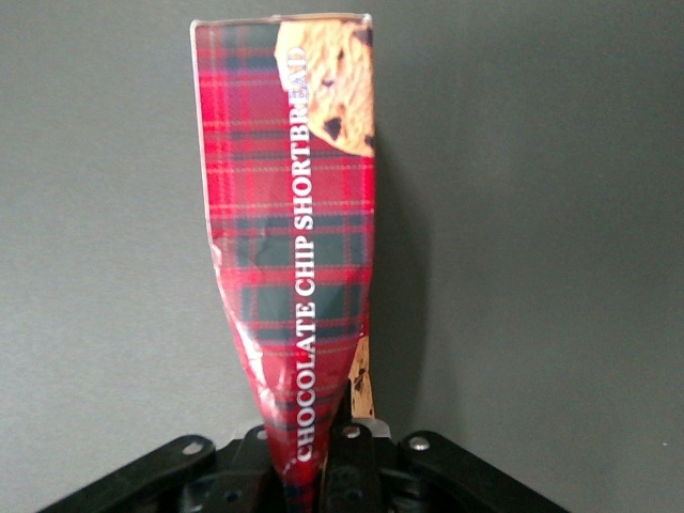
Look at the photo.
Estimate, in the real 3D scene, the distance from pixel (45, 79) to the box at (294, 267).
It comes to 16.6 cm.

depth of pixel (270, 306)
The camera is 8.9 cm from pixel (270, 306).

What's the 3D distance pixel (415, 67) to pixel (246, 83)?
Around 11.5 cm, point to point.

